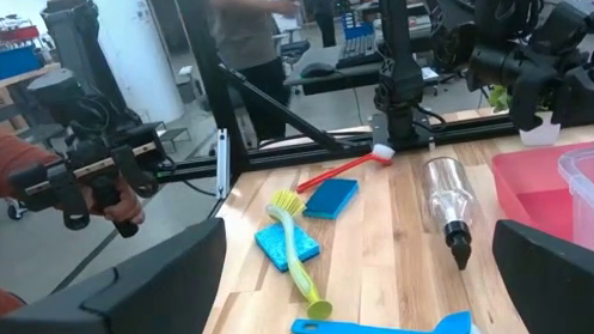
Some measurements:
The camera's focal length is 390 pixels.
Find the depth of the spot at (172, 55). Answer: 427.0 centimetres
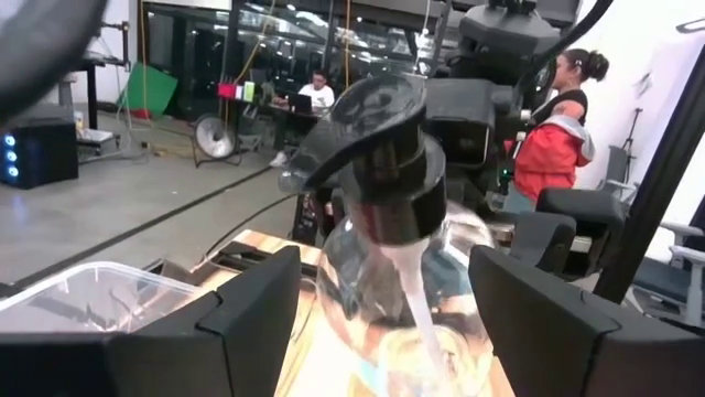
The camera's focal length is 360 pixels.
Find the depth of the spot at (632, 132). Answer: 363.2 centimetres
